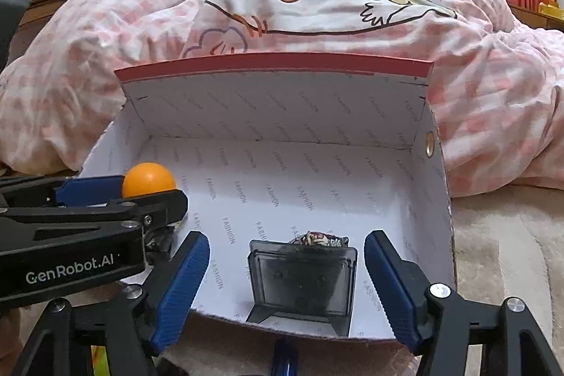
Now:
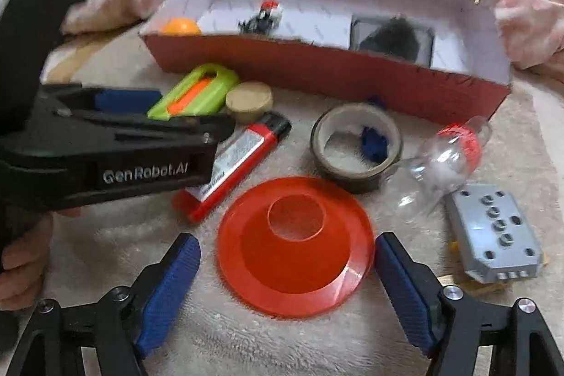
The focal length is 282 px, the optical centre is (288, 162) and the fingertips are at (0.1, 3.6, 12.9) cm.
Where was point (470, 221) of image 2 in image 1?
out of view
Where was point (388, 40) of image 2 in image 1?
[299, 273]
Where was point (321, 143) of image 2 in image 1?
out of view
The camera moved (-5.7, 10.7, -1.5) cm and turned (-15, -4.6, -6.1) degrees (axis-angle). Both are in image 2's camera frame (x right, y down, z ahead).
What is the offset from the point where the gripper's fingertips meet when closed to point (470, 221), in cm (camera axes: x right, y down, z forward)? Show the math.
In image 1: out of view, so can't triangulate
Estimated depth ~ 11.1 cm
Right of the camera ~ 8.7 cm
Down from the camera ~ 2.8 cm
From the fingertips = (right, down, depth) - fingertips = (8.7, 2.8, 11.1) - (0.1, 3.6, 12.9) = (8.6, -0.8, -1.8) cm
If I closed now, would that point be between the fingertips? no
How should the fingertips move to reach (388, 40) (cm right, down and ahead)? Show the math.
In image 1: (299, 273)
Lens distortion: too large to triangulate
Estimated depth ~ 17.6 cm
Right of the camera ~ 7.1 cm
Down from the camera ~ -8.6 cm
From the fingertips = (right, down, depth) - fingertips = (7.1, -8.6, 17.6) - (0.1, 3.6, 12.9) = (7.0, -12.2, 4.7) cm
If I closed now, would that point be between the fingertips? no
